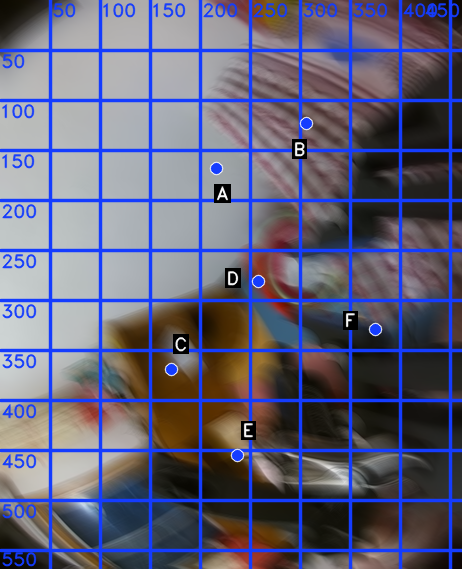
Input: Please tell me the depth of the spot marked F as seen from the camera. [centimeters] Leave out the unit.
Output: 6.7
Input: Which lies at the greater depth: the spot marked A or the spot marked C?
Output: spot marked C
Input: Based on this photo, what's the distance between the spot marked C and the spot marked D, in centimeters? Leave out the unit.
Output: 88.7
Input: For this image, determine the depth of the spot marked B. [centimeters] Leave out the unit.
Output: 18.9
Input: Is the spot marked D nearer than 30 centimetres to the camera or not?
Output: Nope
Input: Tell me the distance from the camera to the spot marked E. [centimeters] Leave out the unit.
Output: 159.7
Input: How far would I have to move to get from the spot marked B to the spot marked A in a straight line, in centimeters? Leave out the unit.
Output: 27.5
